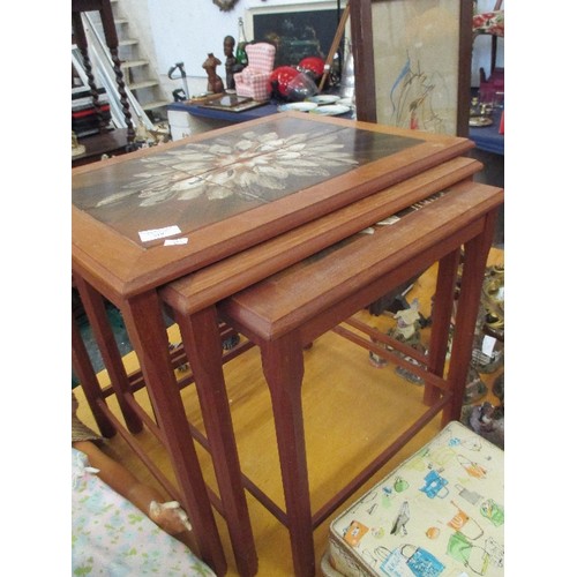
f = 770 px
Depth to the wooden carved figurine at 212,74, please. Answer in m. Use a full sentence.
The estimated depth of the wooden carved figurine at 212,74 from the camera is 4.00 m.

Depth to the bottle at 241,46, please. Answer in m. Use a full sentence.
The estimated depth of the bottle at 241,46 from the camera is 4.08 m.

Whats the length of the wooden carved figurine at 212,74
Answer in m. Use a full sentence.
The true length of the wooden carved figurine at 212,74, not its pixel size, is 0.21 m.

